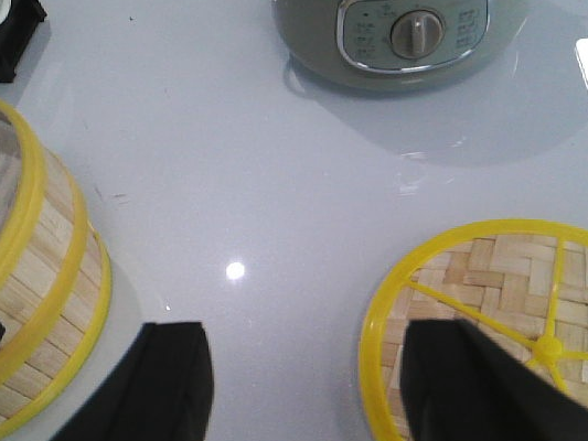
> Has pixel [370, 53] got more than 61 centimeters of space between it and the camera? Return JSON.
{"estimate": false}
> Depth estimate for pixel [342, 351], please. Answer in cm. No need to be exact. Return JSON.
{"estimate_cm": 38}
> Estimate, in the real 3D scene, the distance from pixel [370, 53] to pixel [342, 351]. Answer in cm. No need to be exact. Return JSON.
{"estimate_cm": 24}
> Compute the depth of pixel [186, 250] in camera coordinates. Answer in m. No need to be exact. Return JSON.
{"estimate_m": 0.45}
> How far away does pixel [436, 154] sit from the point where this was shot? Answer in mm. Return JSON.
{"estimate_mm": 471}
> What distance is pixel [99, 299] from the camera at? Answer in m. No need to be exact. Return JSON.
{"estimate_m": 0.41}
